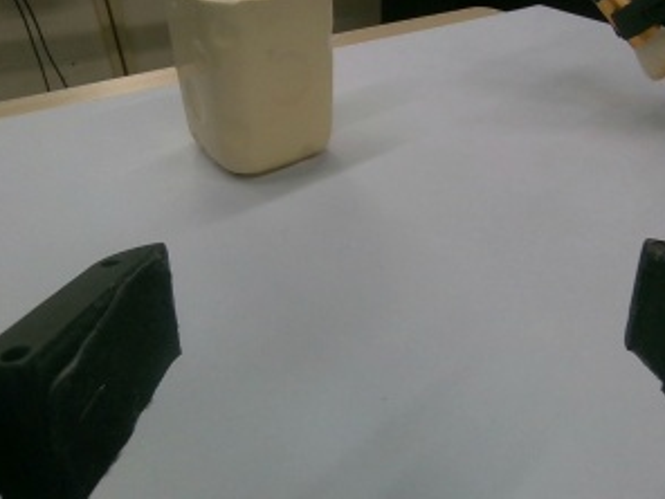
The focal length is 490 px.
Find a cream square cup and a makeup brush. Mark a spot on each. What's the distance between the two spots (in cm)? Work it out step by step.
Cream square cup: at (252, 43), depth ~ 26.1 cm
Makeup brush: at (659, 43), depth ~ 34.7 cm
Gap in the image plane ~ 27.6 cm
Depth gap = 34.7 - 26.1 = 8.6 cm
Distance = sqrt(gap in the image plane**2 + depth gap**2) = sqrt(27.6**2 + 8.6**2) = 28.9 cm
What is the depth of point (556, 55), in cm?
52.7
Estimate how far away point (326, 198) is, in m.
0.300
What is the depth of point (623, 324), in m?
0.226
